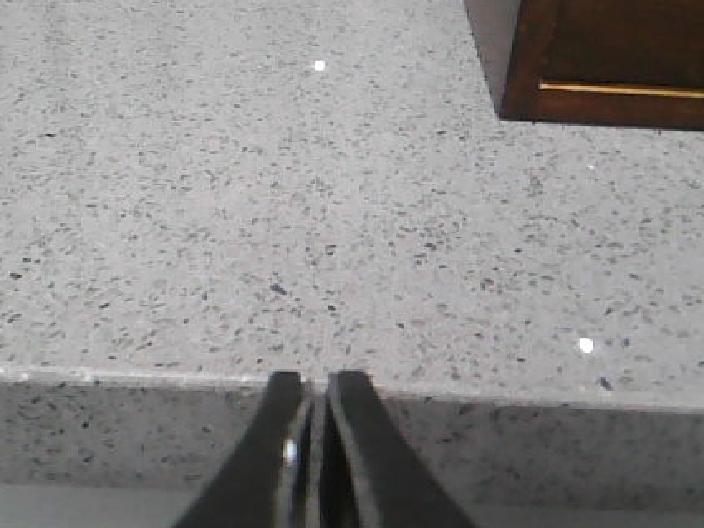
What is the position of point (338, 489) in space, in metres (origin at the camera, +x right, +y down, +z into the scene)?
(-0.002, 0.025, 0.093)

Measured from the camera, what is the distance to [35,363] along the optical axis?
0.19m

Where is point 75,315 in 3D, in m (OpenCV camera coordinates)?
(-0.067, 0.012, 0.198)

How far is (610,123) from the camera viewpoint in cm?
28.3

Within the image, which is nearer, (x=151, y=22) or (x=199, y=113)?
(x=199, y=113)

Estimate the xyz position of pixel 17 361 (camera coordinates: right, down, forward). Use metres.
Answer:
(-0.076, 0.022, 0.186)

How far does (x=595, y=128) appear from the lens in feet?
0.93

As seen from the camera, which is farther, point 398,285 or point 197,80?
point 197,80

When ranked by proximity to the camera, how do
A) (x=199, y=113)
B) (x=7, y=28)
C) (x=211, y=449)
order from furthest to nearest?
(x=7, y=28), (x=199, y=113), (x=211, y=449)

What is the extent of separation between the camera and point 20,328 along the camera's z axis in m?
0.19

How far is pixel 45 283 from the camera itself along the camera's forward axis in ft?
0.68

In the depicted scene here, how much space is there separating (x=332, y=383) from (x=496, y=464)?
0.10 metres

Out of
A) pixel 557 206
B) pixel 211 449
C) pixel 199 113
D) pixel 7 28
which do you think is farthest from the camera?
pixel 7 28

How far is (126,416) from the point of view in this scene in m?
0.19

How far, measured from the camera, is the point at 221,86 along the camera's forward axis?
291mm

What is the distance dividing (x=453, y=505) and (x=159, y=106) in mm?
224

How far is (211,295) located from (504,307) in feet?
0.24

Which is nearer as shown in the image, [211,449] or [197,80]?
[211,449]

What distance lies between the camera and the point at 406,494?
0.08 m

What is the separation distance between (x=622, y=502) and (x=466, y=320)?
0.06 m

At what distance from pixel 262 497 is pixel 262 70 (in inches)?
9.55

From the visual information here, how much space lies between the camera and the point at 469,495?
20.4 cm
